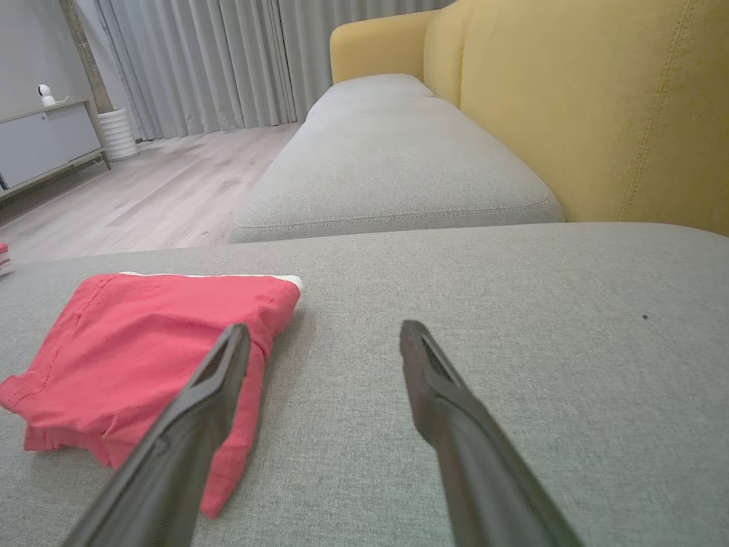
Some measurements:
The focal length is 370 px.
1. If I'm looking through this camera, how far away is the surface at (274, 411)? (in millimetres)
216 millimetres
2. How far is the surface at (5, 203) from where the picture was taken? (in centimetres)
217.2 centimetres
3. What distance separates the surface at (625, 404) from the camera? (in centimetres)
21.8 centimetres
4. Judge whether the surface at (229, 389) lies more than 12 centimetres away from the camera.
no
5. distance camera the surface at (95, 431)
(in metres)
0.172 metres
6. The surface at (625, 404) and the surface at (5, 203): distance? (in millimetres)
3206 millimetres
